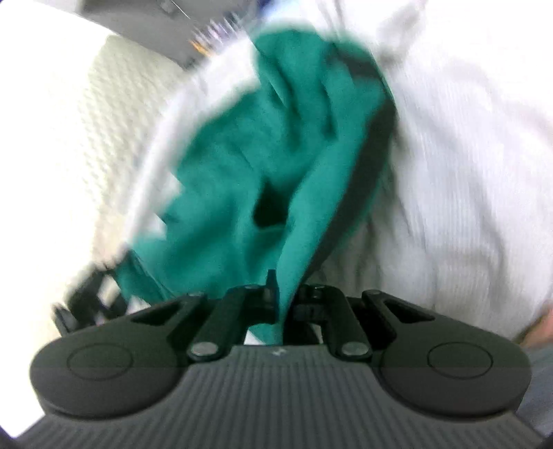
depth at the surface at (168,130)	71.2 cm
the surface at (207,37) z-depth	120.0 cm
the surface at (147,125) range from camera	100.4 cm
